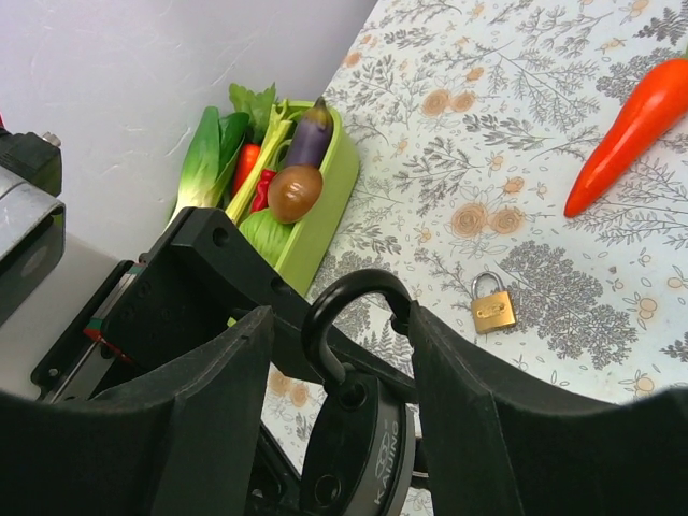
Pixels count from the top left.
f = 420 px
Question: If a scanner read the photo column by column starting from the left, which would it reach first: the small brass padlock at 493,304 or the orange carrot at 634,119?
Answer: the small brass padlock

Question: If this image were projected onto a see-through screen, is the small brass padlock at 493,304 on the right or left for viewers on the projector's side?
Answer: right

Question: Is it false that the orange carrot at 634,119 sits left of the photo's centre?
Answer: yes

